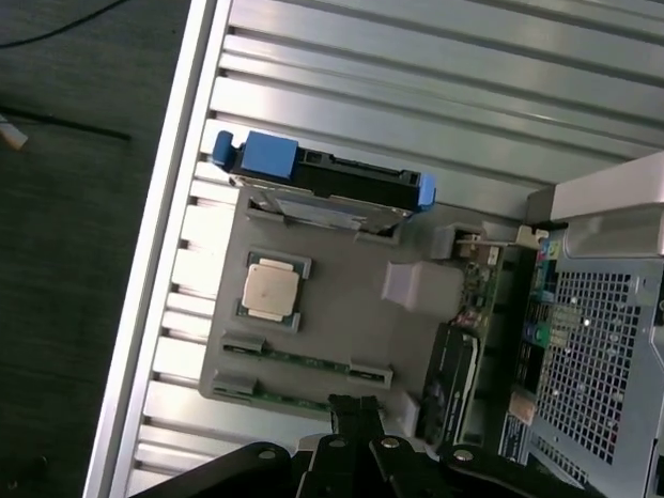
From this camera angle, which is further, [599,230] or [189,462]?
[189,462]

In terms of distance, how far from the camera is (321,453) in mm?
101

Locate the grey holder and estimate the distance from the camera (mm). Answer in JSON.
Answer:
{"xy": [345, 313], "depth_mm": 367}

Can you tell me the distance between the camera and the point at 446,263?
1.204 feet

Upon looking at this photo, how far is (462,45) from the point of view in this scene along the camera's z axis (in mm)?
390

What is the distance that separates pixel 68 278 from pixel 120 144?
41.6 cm

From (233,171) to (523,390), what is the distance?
286mm

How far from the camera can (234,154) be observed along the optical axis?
22.2cm

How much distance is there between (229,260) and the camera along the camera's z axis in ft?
1.211

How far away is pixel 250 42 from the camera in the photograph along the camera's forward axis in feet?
1.268

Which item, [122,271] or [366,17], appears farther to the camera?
[122,271]

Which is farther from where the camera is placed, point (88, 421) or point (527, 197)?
point (88, 421)

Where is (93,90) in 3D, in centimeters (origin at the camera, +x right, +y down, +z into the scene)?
(-70.9, -47.2, 124.8)

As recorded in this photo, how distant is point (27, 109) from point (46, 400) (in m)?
0.853

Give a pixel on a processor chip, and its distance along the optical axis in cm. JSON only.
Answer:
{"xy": [271, 289], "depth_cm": 35.3}

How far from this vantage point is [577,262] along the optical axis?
11.98 inches

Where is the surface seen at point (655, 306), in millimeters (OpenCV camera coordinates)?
(177, 31, 226)

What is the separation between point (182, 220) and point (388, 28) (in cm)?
25.8

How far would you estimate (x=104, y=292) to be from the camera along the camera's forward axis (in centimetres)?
120.4
